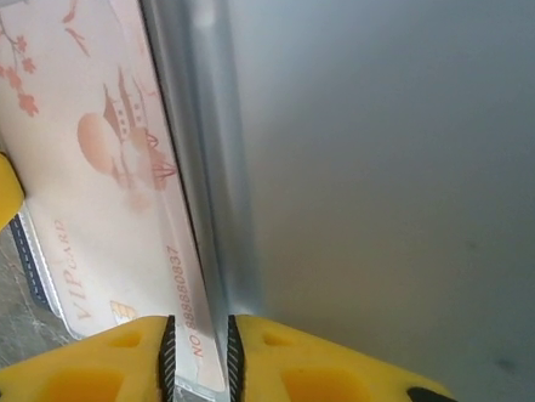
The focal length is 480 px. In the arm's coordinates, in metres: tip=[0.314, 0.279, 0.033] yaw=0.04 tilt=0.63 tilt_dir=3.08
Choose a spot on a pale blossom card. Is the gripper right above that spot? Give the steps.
Pale blossom card: pixel (92, 174)
Spot straight below the gripper: (225, 312)
Offset right in the image: about -0.032 m
Offset up in the image: about 0.025 m
Image right, in the arm's axes = (cos(yaw), sin(yaw)) = (cos(0.04), sin(0.04)) = (0.999, 0.040)
Image up, in the arm's axes = (-sin(yaw), cos(yaw)) = (-0.040, 0.999)
Move = offset right * image right + offset up * image up = -0.032 * (0.999, 0.040) + 0.025 * (-0.040, 0.999) = (-0.033, 0.024) m
New position = tip + move = (0.314, 0.279) + (-0.033, 0.024) = (0.281, 0.303) m
Length of the move = sqrt((-0.033)^2 + 0.024^2) = 0.041 m
Lined up (within 0.02 m)? 0.041 >= 0.02, so no
